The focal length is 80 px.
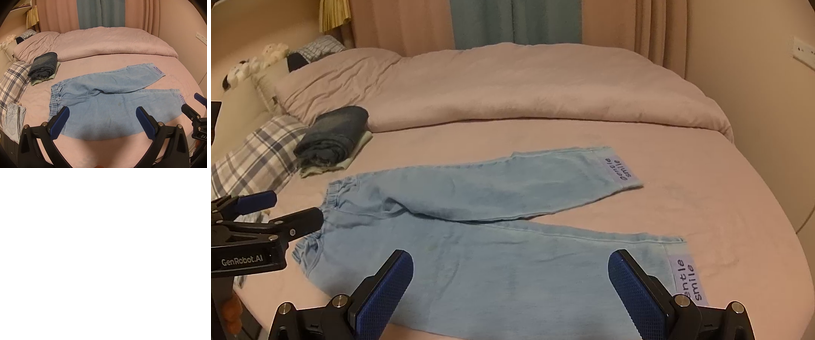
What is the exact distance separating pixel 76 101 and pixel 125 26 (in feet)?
4.23

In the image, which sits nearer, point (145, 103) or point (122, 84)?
point (145, 103)

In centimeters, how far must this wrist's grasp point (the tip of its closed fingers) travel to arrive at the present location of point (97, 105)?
18.3

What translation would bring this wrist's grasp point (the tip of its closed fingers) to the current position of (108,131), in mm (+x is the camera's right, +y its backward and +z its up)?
(17, -103, -123)

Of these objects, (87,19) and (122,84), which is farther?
(87,19)

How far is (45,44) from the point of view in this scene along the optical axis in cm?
63.1

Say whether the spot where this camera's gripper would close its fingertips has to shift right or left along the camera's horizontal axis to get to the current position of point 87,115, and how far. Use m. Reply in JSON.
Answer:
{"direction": "left", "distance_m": 0.060}

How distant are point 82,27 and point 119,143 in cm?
136.5

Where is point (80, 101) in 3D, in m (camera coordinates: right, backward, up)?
(-0.096, -0.315, -0.072)

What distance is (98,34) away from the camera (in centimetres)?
75.9

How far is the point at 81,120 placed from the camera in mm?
264

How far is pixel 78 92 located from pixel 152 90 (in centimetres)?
34.7

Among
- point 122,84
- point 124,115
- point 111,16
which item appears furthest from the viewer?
point 111,16

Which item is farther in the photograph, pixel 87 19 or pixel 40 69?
pixel 87 19

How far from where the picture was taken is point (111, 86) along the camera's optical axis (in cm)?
34.6

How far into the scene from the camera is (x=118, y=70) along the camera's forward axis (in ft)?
1.46

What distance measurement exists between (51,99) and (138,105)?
0.39 meters

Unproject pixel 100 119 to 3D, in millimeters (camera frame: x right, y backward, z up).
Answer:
(-11, -267, -124)

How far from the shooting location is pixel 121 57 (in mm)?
549

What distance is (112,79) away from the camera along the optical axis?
384mm

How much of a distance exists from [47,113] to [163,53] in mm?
955

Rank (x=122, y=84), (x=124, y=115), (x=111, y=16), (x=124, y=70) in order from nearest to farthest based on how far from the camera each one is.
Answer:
1. (x=124, y=115)
2. (x=122, y=84)
3. (x=124, y=70)
4. (x=111, y=16)

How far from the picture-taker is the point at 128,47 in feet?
1.78

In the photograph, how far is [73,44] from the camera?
0.62m

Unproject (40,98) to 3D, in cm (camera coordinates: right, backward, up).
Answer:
(-34.7, -33.1, -7.9)

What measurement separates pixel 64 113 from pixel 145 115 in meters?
0.10

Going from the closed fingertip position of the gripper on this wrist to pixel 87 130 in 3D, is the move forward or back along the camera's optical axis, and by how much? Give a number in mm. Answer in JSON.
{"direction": "forward", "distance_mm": 109}
